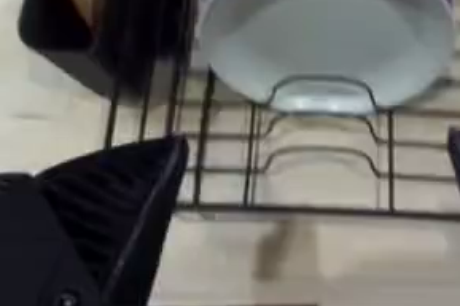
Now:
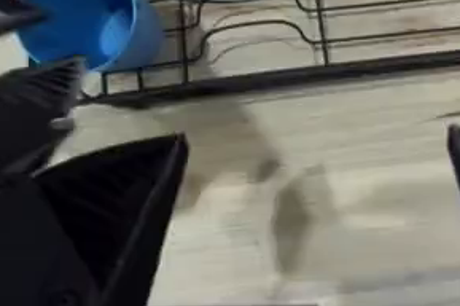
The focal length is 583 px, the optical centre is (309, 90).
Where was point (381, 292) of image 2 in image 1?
out of view
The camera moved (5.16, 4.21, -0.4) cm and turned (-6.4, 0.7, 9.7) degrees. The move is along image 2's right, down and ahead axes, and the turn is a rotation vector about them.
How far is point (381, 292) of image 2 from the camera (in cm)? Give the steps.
Same point in image 1: out of view, so can't triangulate
Estimated depth ≈ 42.5 cm
